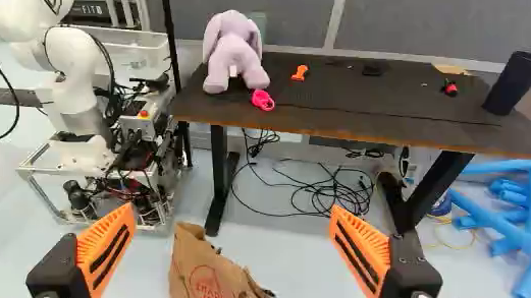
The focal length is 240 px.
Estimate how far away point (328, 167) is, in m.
1.47
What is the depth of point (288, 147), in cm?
147.4
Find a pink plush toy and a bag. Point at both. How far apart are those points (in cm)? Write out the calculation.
Pink plush toy: pixel (232, 52), depth ≈ 72.8 cm
Bag: pixel (215, 294), depth ≈ 76.4 cm
Offset in the image plane ≈ 75.0 cm
Depth offset = 76.4 - 72.8 = 3.6 cm
Distance = sqrt(offset in the image plane^2 + depth offset^2) = sqrt(75.0^2 + 3.6^2) = 75.1 cm
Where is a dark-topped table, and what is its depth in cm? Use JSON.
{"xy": [356, 117], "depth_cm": 68.1}
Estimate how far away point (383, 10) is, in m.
0.98
